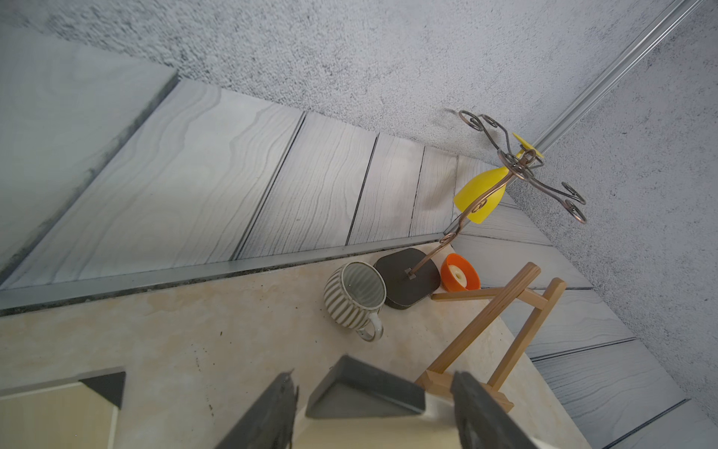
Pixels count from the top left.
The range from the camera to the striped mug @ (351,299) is 0.381 m.
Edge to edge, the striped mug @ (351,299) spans 0.098 m.
